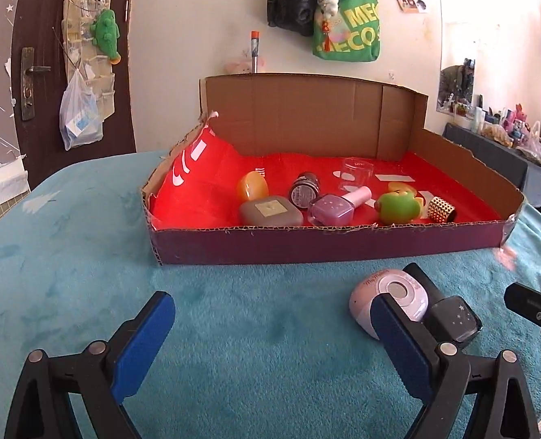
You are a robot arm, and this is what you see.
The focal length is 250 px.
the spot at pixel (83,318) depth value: 130mm
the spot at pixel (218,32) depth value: 983mm
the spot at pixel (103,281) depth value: 163mm
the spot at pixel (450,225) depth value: 161mm
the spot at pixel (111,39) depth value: 694mm
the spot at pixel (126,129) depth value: 1161mm
